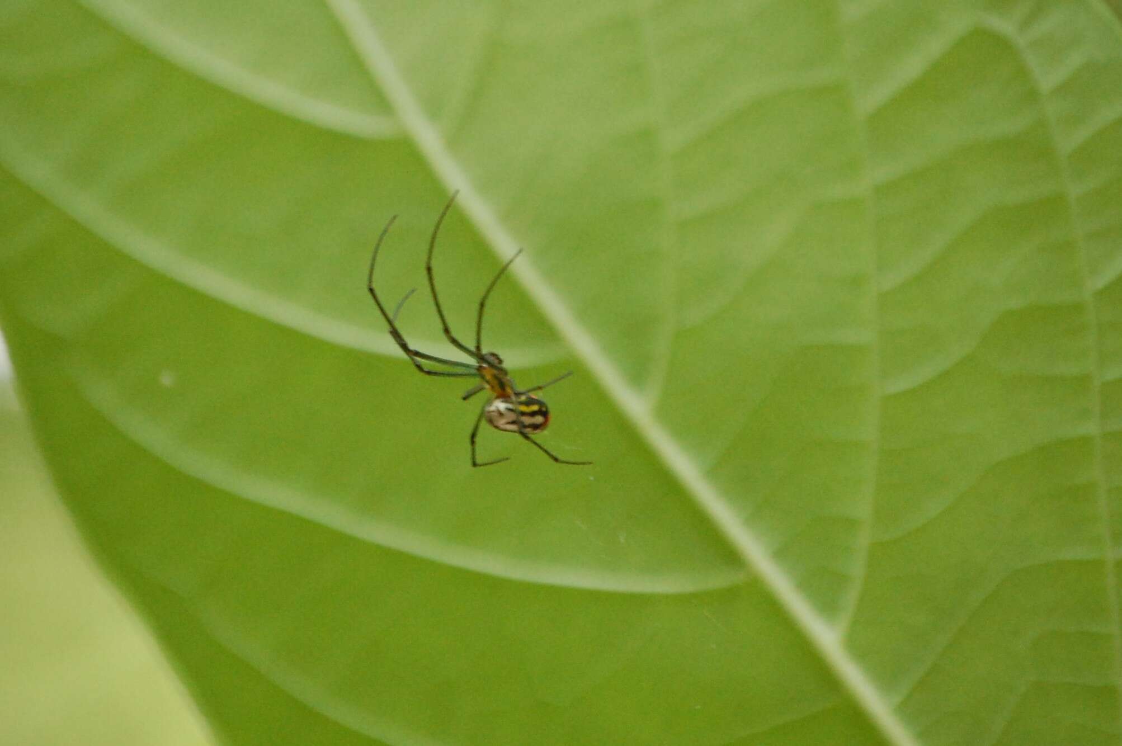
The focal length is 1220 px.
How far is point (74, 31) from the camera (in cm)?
6.7
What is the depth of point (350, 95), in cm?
6.9
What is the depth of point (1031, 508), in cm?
7.4
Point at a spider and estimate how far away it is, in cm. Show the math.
Location: (485, 364)
Edges: (382, 230), (570, 463)
Size in pixels = √((570 - 382)² + (463 - 230)²) = 299 px
Real size ≈ 2.1 cm
Distance = focal length × real size / size in pixels = 1220 × 2.1 / 299 = 8.6 cm
